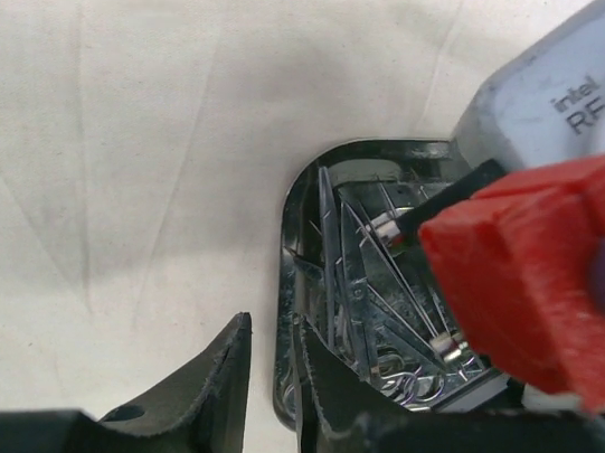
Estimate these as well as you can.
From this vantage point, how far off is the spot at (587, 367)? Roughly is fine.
The spot at (587, 367) sits about 0.05 m away.
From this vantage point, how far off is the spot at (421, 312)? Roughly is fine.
The spot at (421, 312) sits about 0.23 m away.
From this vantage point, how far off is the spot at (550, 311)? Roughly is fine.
The spot at (550, 311) sits about 0.05 m away.
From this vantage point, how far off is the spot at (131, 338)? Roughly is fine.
The spot at (131, 338) sits about 0.20 m away.
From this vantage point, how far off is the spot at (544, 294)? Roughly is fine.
The spot at (544, 294) sits about 0.05 m away.
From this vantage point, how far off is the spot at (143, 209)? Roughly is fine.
The spot at (143, 209) sits about 0.18 m away.
